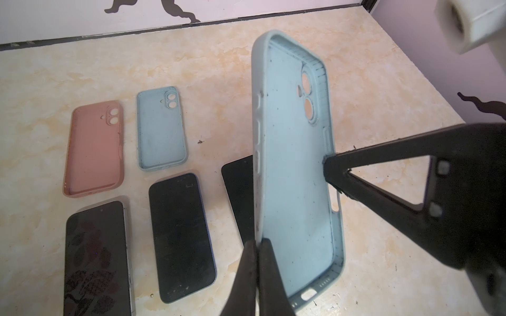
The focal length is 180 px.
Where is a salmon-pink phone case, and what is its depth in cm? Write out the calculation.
Pixel: (93, 148)
Opposite edges: (68, 149), (122, 149)
Span in pixels = 122 - 68 = 54 px
Real span ≈ 8.1 cm
Distance = focal length × real span / span in pixels = 180 × 8.1 / 54 = 27.0 cm
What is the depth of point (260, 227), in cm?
8.9
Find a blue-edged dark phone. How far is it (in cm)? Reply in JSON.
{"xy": [182, 235], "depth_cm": 24.4}
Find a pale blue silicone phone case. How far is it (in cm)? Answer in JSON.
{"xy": [296, 164], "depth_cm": 11.5}
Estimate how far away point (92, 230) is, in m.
0.234
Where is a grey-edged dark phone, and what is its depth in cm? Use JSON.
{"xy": [95, 260], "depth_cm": 22.3}
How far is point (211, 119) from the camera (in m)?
0.331
